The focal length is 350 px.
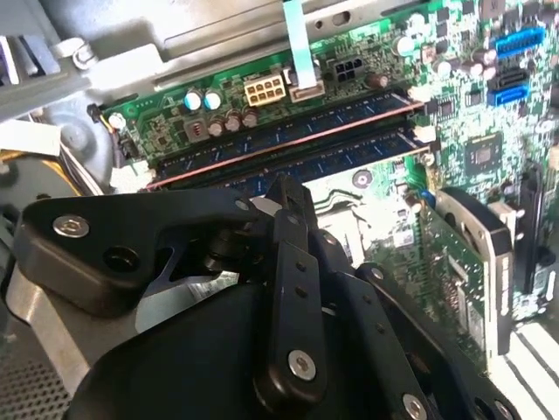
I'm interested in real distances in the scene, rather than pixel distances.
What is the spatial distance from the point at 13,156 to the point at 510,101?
258 millimetres

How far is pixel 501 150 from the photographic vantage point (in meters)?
0.201

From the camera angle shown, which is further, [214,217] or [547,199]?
[547,199]

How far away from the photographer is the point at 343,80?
6.55 inches

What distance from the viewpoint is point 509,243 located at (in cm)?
15.1

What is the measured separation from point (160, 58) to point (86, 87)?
0.040 meters

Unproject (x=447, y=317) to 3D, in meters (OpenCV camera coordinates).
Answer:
(0.110, 0.070, 0.223)

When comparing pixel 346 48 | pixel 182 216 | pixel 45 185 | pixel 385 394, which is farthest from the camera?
pixel 45 185

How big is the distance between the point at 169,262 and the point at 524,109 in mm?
202

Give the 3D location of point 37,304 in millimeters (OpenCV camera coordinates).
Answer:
(-46, 18, 66)

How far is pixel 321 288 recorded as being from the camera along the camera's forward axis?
0.104m

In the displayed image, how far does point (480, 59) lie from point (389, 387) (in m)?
0.168

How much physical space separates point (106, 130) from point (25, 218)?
0.146m

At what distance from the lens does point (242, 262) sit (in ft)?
0.357

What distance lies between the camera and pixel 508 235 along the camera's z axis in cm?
15.0

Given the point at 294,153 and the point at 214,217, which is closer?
the point at 214,217

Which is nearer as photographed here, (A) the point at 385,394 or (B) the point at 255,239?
(A) the point at 385,394

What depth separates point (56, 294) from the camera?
0.065 meters

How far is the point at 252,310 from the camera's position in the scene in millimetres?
79

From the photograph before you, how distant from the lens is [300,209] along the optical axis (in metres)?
0.132

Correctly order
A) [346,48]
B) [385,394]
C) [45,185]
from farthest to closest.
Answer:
[45,185] > [346,48] > [385,394]

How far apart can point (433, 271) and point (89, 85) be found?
8.83 inches

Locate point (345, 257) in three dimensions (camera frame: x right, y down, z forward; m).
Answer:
(0.022, 0.016, 0.116)
